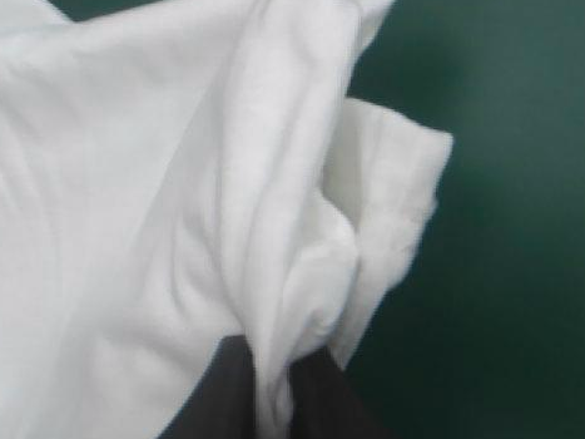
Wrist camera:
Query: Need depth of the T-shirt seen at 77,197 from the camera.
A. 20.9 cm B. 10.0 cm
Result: A
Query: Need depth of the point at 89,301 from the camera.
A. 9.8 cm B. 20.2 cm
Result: B
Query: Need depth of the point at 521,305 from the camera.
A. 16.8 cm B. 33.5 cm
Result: A
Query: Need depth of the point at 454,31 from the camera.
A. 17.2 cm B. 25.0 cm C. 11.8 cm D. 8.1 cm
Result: A
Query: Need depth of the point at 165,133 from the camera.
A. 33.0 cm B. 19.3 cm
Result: B
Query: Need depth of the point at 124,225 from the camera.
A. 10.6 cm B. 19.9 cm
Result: B
